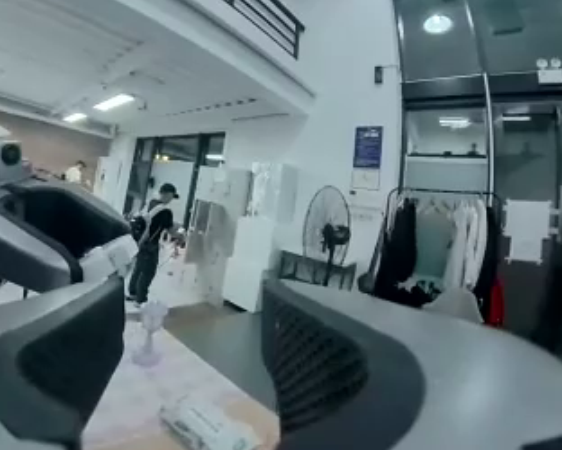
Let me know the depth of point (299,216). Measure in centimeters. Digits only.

342

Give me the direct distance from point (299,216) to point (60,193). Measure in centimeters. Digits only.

327

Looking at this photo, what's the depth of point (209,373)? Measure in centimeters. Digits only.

77

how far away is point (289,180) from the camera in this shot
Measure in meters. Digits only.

3.32

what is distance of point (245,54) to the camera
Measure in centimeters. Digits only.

223

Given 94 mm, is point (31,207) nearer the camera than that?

no

